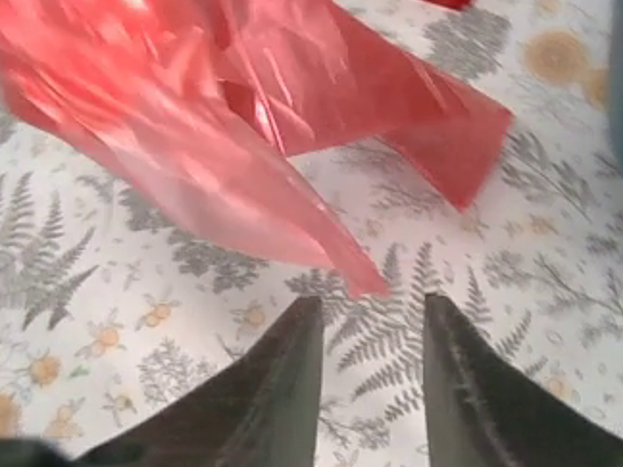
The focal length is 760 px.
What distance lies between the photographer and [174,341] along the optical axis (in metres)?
0.47

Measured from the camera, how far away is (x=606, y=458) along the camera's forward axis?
0.07 m

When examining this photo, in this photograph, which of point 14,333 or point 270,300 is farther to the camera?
point 14,333

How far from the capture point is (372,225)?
46.4cm

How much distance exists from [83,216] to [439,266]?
24.1 centimetres

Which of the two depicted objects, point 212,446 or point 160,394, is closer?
point 212,446

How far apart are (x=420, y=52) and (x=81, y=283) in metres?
0.27

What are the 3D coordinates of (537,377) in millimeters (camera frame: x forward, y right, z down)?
(406, 124, 79)

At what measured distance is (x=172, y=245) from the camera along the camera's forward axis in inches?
19.44

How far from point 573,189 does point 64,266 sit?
328 mm

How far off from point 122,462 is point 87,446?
1.359ft

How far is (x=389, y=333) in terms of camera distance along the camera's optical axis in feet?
1.43

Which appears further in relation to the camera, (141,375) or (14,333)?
(14,333)

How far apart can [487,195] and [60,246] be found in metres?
0.28

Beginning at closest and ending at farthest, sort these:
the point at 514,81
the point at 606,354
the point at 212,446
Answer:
the point at 212,446 < the point at 606,354 < the point at 514,81

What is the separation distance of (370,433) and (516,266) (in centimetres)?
12.6

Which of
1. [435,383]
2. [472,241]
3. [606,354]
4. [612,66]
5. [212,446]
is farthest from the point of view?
[472,241]

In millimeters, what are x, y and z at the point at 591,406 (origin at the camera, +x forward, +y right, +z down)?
(393, 149, 93)

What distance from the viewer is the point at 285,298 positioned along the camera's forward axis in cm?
46.1

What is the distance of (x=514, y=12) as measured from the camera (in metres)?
0.49

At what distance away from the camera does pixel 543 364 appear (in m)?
0.41

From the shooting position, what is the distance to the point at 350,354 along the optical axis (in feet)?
1.44

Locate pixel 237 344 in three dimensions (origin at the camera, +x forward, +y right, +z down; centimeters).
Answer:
(45.8, -4.3, 6.6)
